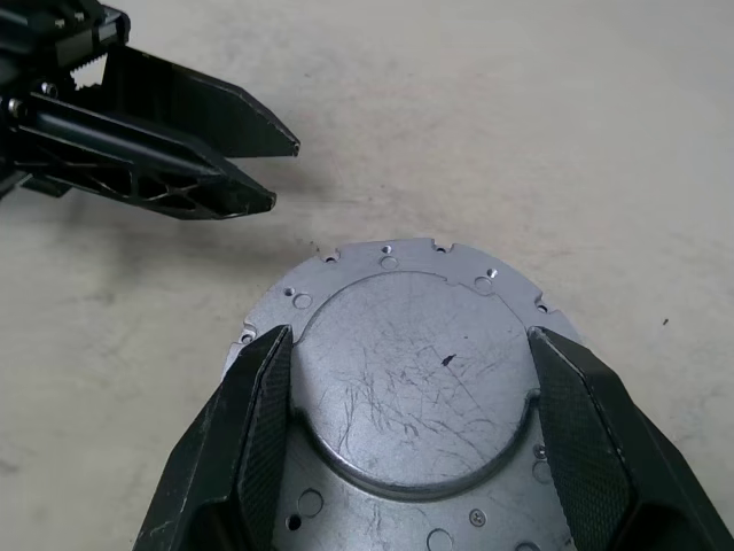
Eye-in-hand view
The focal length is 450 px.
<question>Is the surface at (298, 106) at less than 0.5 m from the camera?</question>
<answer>yes</answer>
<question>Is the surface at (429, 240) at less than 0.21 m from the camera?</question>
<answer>yes</answer>
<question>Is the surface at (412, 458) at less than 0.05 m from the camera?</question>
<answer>no</answer>
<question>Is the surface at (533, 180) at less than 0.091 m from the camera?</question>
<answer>no</answer>
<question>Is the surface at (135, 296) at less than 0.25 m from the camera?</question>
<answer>yes</answer>
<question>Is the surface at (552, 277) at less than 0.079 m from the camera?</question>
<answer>no</answer>
